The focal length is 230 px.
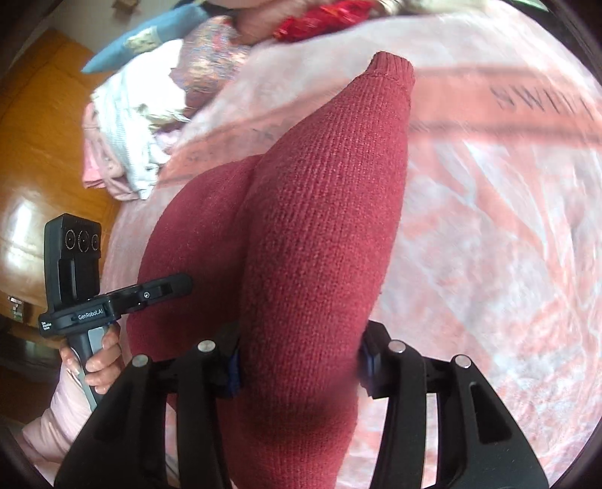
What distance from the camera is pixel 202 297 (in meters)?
0.14

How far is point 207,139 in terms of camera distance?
0.43 metres

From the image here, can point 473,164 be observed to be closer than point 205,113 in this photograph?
Yes

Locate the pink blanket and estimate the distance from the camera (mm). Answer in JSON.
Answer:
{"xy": [489, 225], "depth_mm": 136}

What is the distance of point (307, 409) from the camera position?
0.229ft

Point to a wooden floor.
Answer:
(34, 150)

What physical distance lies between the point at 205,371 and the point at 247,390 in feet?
0.07

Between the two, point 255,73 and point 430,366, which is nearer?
point 430,366

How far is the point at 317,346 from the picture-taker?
7.1 cm

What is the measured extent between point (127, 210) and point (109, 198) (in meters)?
1.26

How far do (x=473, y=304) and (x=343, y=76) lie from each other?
1.111 feet

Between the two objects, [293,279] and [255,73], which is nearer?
[293,279]

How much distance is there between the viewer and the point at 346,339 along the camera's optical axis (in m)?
0.08

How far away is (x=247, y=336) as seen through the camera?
0.248 feet

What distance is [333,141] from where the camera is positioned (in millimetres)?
87

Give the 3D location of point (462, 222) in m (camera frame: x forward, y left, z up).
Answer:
(0.149, -0.125, 0.020)

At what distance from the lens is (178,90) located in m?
0.41

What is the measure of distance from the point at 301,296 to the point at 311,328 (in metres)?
0.01

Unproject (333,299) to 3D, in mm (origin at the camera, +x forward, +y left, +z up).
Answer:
(74, -10, -17)
